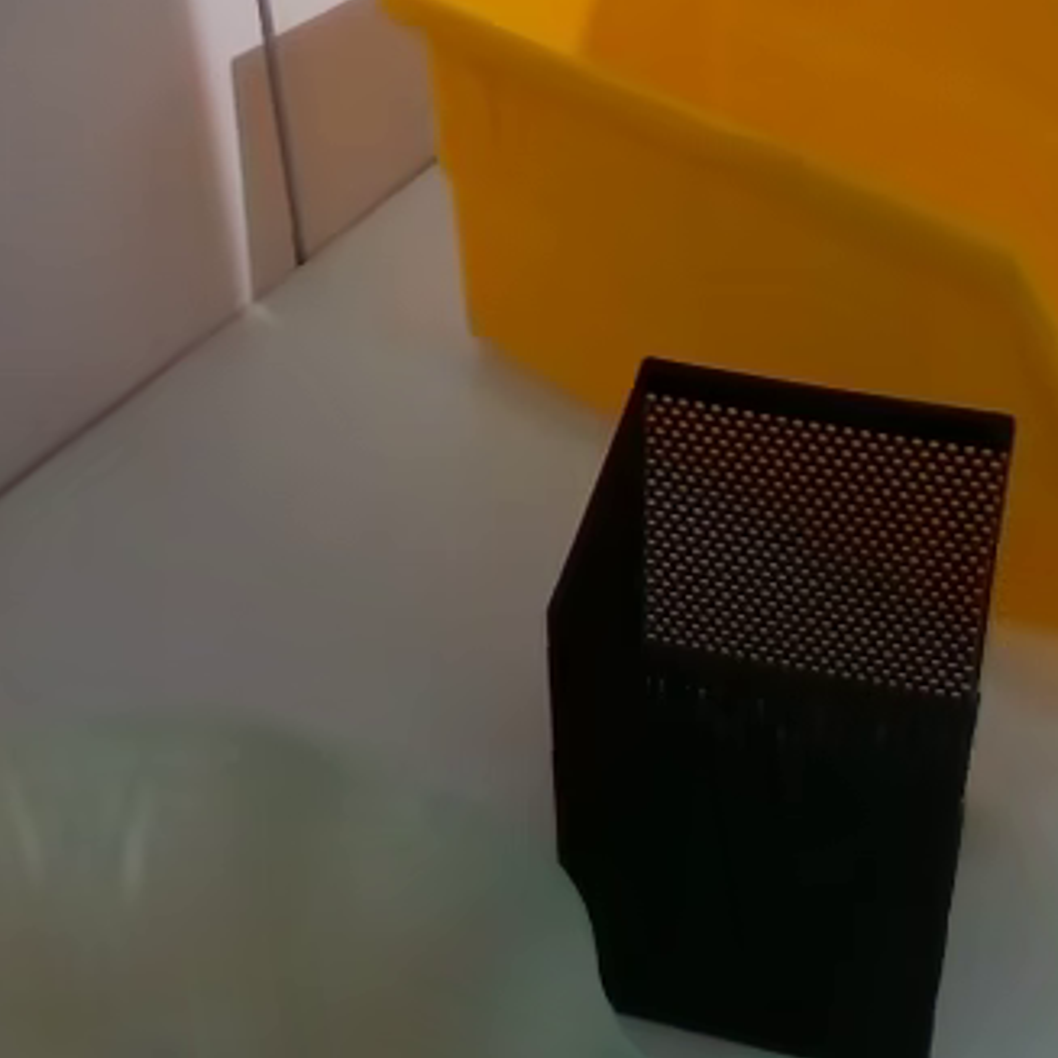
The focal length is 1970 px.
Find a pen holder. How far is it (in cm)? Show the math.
Location: (778, 723)
Opposite edges: (547, 685), (971, 743)
Span in the image = √((971 − 547)² + (743 − 685)²) = 428 px
Physical span ≈ 7.1 cm
Distance = focal length × physical span / span in the image = 1970 × 7.1 / 428 = 32.7 cm
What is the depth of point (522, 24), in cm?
51.0
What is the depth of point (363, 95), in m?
0.58
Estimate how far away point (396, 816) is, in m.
0.36
